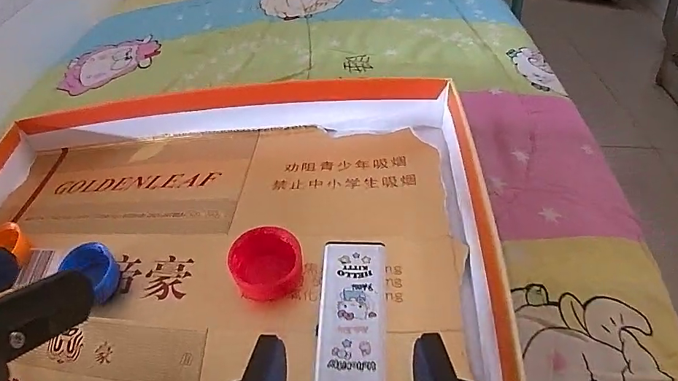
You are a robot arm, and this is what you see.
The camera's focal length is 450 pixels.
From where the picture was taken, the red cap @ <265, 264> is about 19 centimetres away.
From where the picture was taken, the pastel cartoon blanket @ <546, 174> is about 23 centimetres away.
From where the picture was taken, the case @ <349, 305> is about 17 centimetres away.
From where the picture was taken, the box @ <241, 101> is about 25 centimetres away.
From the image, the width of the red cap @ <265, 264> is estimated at 3 centimetres.
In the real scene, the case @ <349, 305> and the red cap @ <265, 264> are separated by 4 centimetres, point to point.
